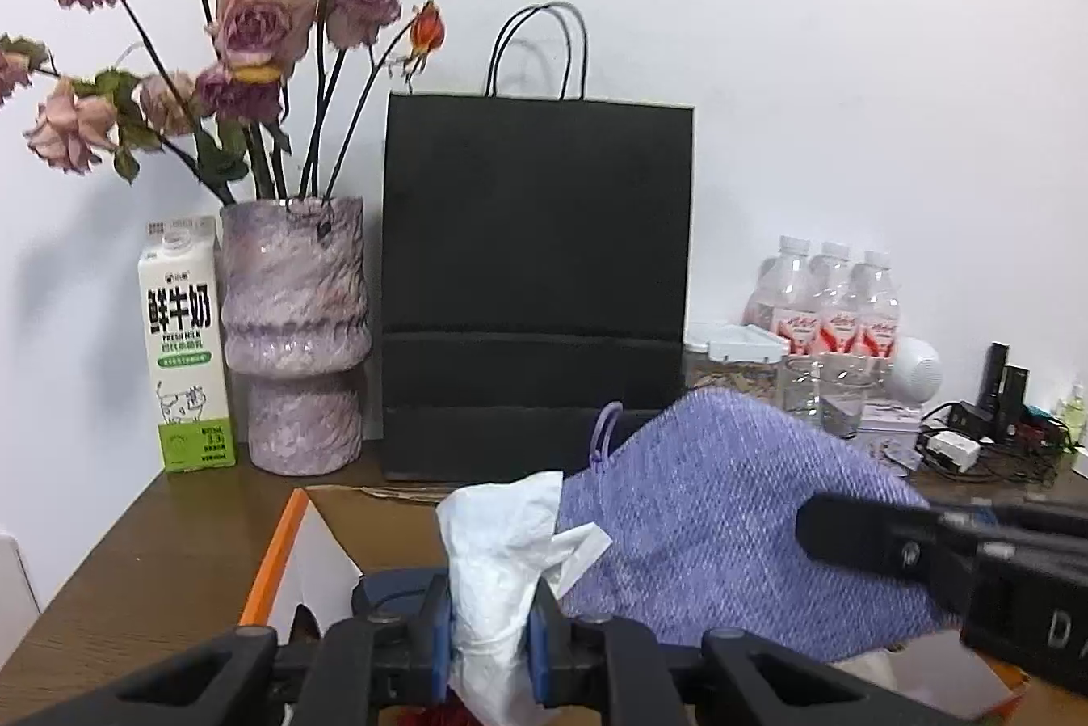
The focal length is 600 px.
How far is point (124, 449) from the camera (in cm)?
62.6
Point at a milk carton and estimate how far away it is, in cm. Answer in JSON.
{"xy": [186, 347], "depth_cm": 49.2}
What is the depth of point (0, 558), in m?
0.665
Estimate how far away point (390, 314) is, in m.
0.482
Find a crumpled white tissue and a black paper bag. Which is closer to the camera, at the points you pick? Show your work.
Crumpled white tissue: at (506, 549), depth: about 13.7 cm
Black paper bag: at (538, 266), depth: about 47.6 cm
Depths: 13.7 < 47.6
Closer to the camera: crumpled white tissue
